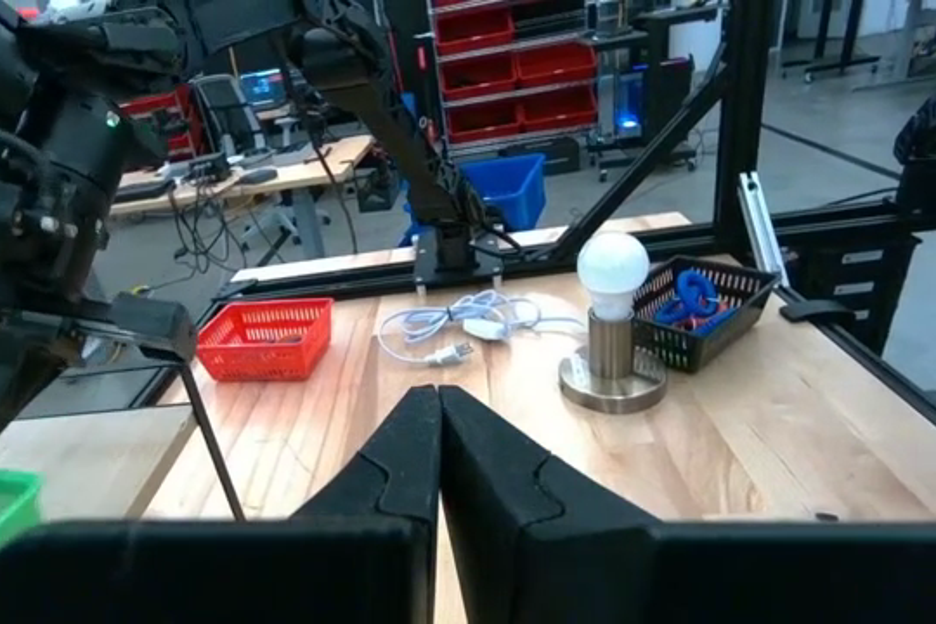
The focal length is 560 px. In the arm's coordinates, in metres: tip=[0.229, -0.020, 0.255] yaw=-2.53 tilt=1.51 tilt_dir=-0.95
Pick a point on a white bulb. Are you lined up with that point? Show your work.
White bulb: at (612, 266)
Where the gripper would land if lowered vertically: below the image
Gap right in the image ≈ 0.162 m
Gap up in the image ≈ 0.362 m
Image right, in the arm's axes = (cos(yaw), sin(yaw)) = (cos(-2.53), sin(-2.53)) = (-0.819, -0.574)
Image up, in the arm's axes = (-sin(yaw), cos(yaw)) = (0.574, -0.819)
Move = gap right × image right + gap up × image up = 0.162 × (-0.819, -0.574) + 0.362 × (0.574, -0.819) = (0.075, -0.389) m
Target = tip + move = (0.229, -0.020) + (0.075, -0.389) = (0.304, -0.409) m
Length of the move = √(0.075² + (-0.389)²) = 0.396 m
Lined up (within 0.02 m)? 0.396 ≥ 0.02, so no
